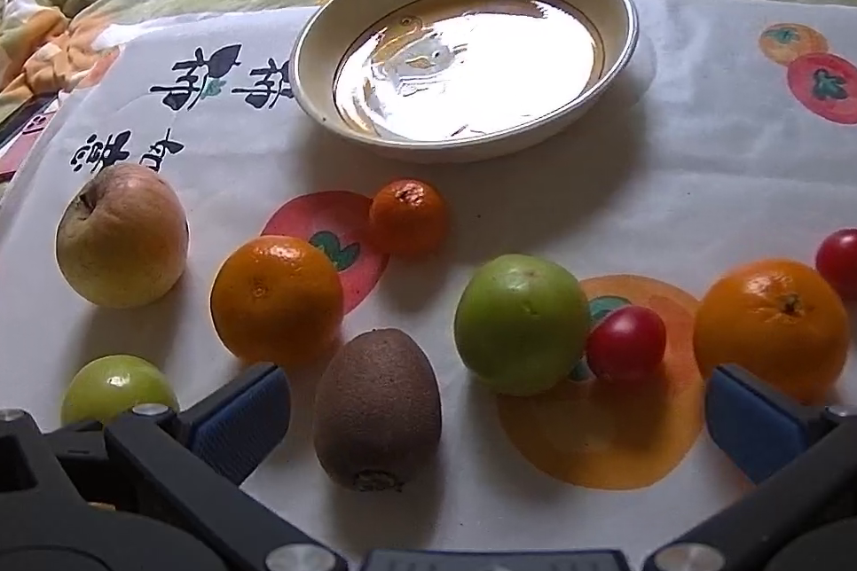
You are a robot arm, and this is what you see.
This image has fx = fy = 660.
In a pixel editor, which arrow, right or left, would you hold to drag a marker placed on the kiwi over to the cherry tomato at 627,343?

Right

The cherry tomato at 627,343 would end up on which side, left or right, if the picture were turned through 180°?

Left

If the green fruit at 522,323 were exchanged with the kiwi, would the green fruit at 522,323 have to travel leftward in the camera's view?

Yes

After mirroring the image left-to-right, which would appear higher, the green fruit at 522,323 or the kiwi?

The green fruit

